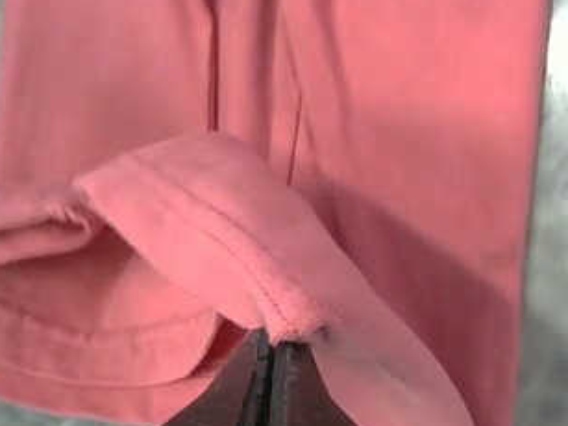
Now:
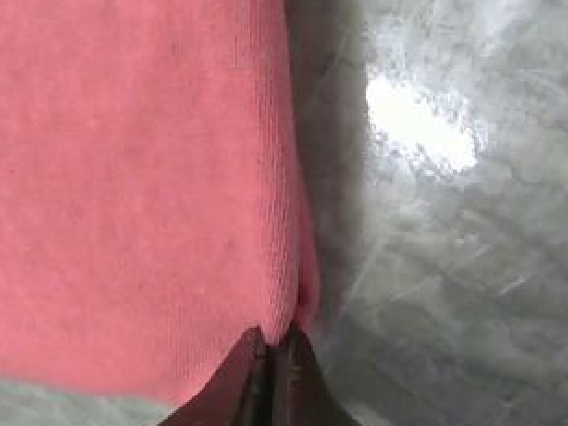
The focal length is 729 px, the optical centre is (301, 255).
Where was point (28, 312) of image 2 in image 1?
hidden
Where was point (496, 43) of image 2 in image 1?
out of view
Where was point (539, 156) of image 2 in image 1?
out of view
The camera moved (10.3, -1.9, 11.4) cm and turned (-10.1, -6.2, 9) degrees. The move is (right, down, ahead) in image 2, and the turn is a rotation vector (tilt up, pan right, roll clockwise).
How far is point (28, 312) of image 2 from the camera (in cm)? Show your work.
In image 1: hidden, so can't triangulate
Depth ≈ 17.9 cm
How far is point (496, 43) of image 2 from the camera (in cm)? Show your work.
In image 1: out of view, so can't triangulate
Depth ≈ 11.4 cm
